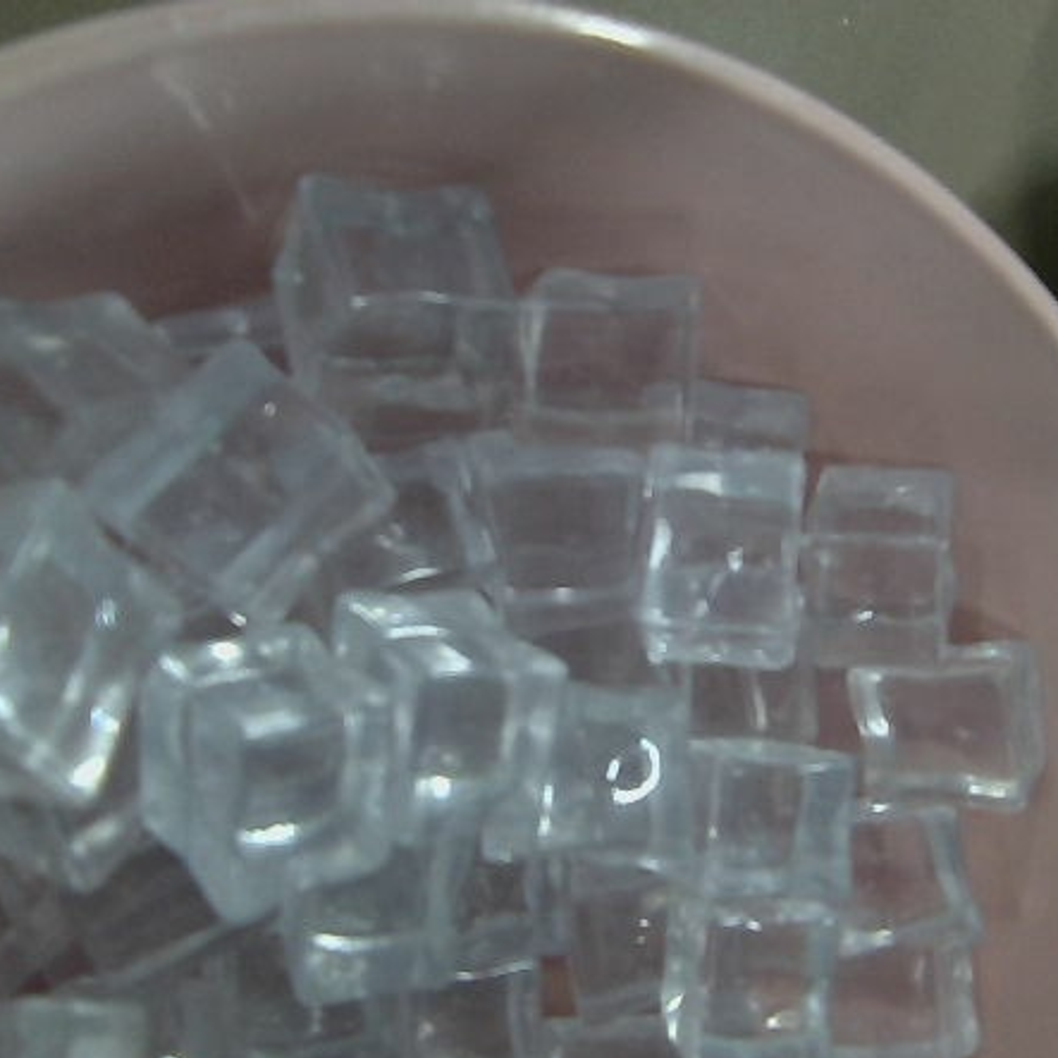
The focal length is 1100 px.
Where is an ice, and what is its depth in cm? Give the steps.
Position in the image: (724, 514)
Edges: (717, 663), (728, 453)
Span in the image = √((728 − 717)² + (663 − 453)²) = 210 px
Real span ≈ 2.8 cm
Depth = focal length × real span ÷ span in the image = 1100 × 2.8 ÷ 210 = 14.7 cm
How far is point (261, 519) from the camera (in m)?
0.126
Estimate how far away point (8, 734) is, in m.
0.106
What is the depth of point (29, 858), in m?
0.122
